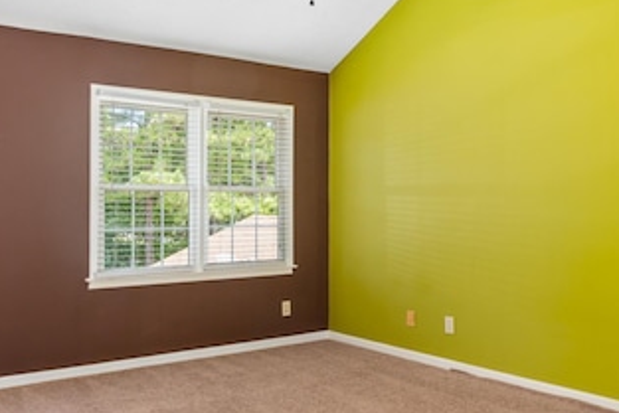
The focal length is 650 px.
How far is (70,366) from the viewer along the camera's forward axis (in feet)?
14.8

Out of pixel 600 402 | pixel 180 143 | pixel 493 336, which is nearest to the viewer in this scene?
pixel 600 402

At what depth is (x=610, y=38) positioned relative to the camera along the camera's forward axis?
3650mm

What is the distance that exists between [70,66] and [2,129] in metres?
0.64

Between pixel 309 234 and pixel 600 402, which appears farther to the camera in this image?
pixel 309 234

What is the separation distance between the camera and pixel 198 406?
3.79 m

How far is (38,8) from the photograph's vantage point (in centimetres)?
426

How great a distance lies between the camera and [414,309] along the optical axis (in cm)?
492

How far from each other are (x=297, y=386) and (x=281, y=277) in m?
1.48

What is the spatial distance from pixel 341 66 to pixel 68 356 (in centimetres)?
325

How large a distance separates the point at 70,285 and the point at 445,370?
8.89ft

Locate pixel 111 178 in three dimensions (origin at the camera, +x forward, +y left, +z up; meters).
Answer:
(4.76, 1.43, 0.19)

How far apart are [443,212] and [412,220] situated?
1.11ft

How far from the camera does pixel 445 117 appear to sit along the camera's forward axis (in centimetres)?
467

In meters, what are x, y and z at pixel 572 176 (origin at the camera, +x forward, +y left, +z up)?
(3.82, -1.57, 0.17)

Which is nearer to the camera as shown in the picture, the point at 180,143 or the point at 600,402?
the point at 600,402

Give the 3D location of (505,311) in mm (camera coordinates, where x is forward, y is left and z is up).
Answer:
(4204, -1296, -695)

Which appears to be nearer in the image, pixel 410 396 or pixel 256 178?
pixel 410 396

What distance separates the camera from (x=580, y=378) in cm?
375

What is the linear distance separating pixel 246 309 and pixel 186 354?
2.05 ft

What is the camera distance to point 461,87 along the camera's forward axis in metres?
4.54

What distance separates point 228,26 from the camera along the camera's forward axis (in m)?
4.86

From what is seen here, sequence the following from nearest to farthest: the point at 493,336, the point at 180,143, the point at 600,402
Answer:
the point at 600,402
the point at 493,336
the point at 180,143
